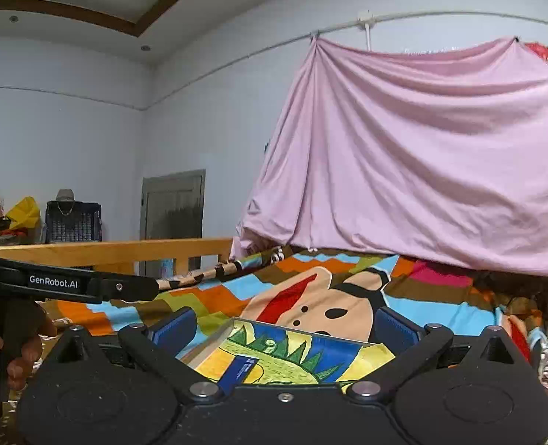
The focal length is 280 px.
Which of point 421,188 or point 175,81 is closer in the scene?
point 421,188

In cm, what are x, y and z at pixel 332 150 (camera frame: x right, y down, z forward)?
(21.2, -26.8, 98.0)

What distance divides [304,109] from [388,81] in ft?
1.30

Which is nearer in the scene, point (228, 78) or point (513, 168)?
point (513, 168)

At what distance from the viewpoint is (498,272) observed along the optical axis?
483 mm

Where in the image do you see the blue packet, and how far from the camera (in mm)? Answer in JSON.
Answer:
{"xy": [242, 366], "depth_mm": 444}

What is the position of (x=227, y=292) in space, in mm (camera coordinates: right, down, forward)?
(-112, 169, 649)

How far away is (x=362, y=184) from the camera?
2.775 feet

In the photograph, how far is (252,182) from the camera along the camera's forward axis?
1.43 m

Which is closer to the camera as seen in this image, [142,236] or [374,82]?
[374,82]

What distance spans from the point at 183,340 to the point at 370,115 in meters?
0.91

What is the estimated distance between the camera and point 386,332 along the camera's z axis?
0.355ft

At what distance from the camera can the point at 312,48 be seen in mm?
1140

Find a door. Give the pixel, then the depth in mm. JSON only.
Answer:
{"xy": [171, 206], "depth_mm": 1944}

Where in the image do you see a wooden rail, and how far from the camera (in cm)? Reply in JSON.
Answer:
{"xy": [109, 250], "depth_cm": 62.5}

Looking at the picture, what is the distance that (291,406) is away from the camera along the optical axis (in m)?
0.05

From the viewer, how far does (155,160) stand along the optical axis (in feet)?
7.02

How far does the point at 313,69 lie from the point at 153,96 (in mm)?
1852

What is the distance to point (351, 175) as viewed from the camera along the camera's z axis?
891 mm

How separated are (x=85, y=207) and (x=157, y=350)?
2.33m
